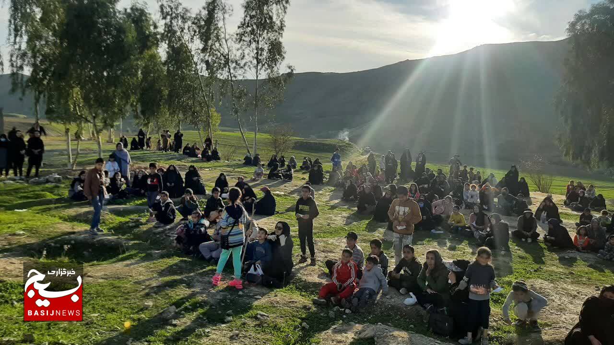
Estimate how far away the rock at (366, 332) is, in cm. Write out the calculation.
Opposite edges: (357, 331), (375, 331)
Real size ≈ 29.6 cm
Size in pixels = 375 - 357 = 18 px
Focal length ≈ 390 px
Depth = focal length * real size / size in pixels = 390 * 29.6 / 18 = 641.3 cm
